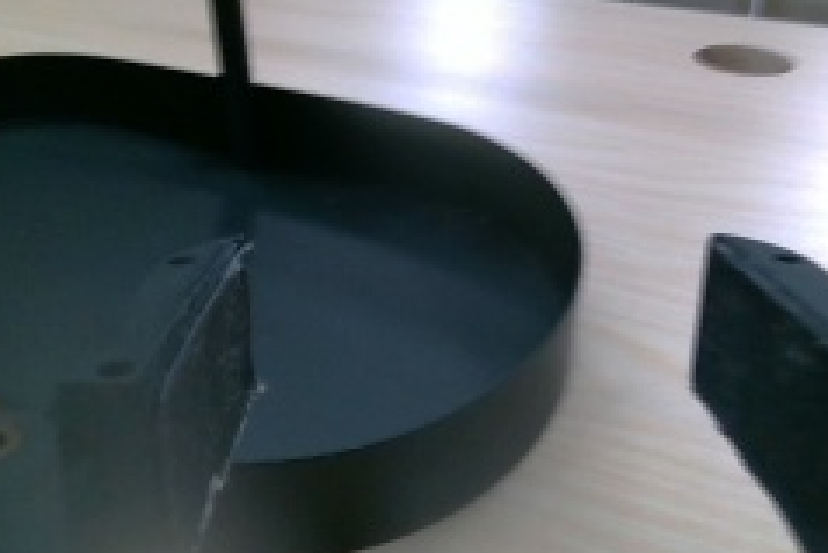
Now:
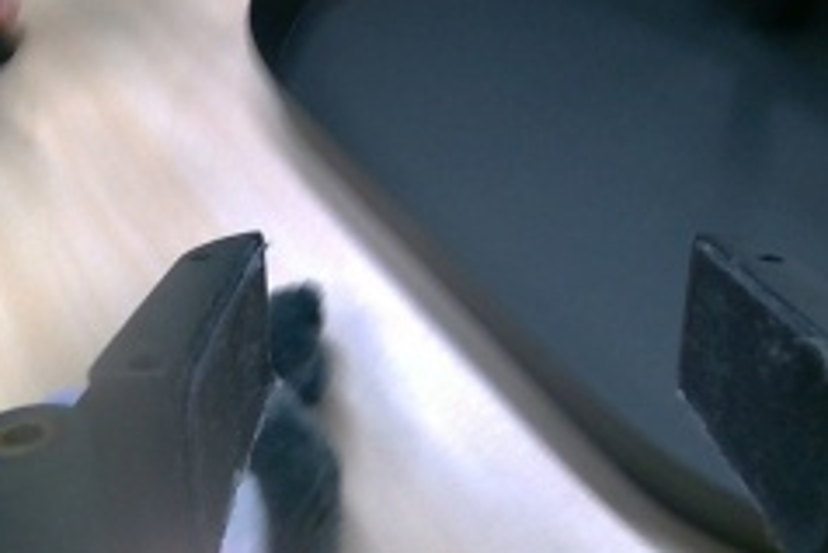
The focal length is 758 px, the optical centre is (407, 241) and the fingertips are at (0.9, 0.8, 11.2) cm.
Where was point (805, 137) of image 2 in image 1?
[286, 231]
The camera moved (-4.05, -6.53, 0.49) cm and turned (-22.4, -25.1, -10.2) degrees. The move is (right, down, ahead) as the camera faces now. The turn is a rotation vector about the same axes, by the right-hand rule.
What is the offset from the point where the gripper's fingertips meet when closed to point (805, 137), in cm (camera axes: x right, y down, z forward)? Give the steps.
In image 1: (286, 231)
Lens distortion: small
With the camera's turn undone = (286, 231) rotated by (22.4, 25.1, 10.2) degrees = (666, -84)
Shift in y = -84 − 137 = -221 px
Pixels from centre = -84 − 241 = -325 px
Depth = (focal length × move down − pixels from centre × move ahead) / shift = (758 × (-6.53) − (-325) × 0.49) / (-221) = (-4949.74 − (-159.25)) / (-221) = -4790.49 / (-221) = 21.7 cm
Right of the camera = (x − centre x) × depth / focal length = (805 − 407) × 21.7 / 758 = 11.4 cm
Down from the camera = (y − centre y) × depth / focal length = (137 − 241) × 21.7 / 758 = -3.0 cm
Offset = (right, down, depth) − fingertips = (11.4, -3.0, 21.7) − (0.9, 0.8, 11.2) = (10.5, -3.8, 10.5) cm
Would closing now pinch that exact spot? no
